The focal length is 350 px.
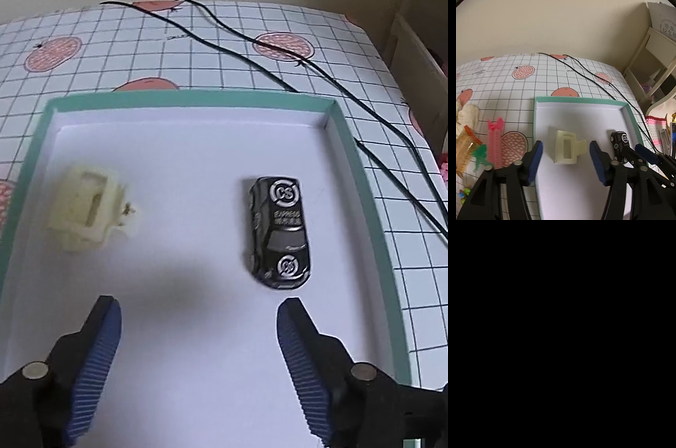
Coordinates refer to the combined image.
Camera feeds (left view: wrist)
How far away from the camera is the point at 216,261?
21.4 centimetres

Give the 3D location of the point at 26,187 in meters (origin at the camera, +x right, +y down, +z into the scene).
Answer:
(-0.133, -0.024, 0.209)

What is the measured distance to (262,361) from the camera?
0.609 feet

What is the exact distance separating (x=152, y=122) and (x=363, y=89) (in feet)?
0.707

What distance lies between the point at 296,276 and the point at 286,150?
0.361ft

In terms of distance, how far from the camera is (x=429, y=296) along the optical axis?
21.3 centimetres

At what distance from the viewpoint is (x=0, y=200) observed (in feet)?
0.742

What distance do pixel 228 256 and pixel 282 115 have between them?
12.8 centimetres

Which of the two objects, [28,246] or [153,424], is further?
[28,246]

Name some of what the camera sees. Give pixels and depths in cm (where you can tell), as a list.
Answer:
- black toy car (278, 235): 19.7 cm
- black cable (409, 143)

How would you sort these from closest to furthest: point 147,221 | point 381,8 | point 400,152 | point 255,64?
point 147,221 → point 400,152 → point 255,64 → point 381,8

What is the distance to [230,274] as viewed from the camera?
8.28 inches

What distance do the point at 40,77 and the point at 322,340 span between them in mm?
351

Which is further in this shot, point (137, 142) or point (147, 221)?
point (137, 142)

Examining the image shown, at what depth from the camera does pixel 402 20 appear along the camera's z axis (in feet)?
1.342

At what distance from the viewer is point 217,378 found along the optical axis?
0.587 ft

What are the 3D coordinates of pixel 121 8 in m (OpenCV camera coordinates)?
(-0.130, -0.281, 0.379)

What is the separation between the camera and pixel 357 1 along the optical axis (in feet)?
1.383
